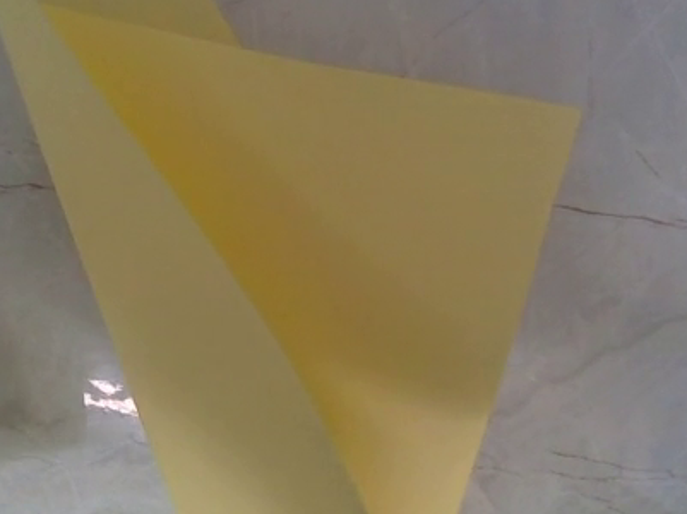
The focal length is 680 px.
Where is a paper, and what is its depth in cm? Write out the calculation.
Position in the image: (309, 239)
Opposite edges: (120, 354), (552, 197)
Size in pixels = √((552 - 120)² + (354 - 197)²) = 460 px
Real size ≈ 7.4 cm
Distance = focal length × real size / size in pixels = 680 × 7.4 / 460 = 10.9 cm
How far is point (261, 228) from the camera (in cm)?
10.0
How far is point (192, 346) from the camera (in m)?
0.097
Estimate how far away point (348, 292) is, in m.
0.107
